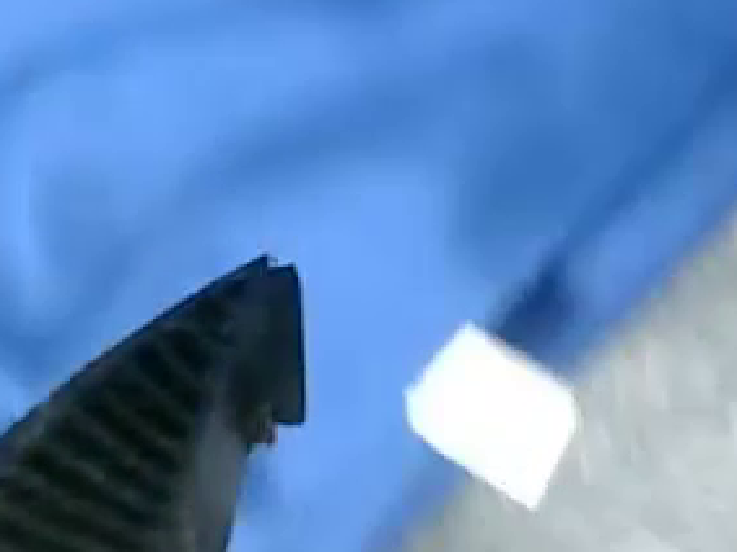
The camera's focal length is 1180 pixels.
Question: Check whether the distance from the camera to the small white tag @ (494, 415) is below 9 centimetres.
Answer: nope

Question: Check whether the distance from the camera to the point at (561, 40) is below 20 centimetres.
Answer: yep

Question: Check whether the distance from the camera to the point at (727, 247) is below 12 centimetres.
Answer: nope

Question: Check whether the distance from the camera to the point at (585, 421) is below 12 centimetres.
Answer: nope

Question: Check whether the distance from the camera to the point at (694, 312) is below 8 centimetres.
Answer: nope

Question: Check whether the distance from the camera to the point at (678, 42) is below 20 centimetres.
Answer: yep

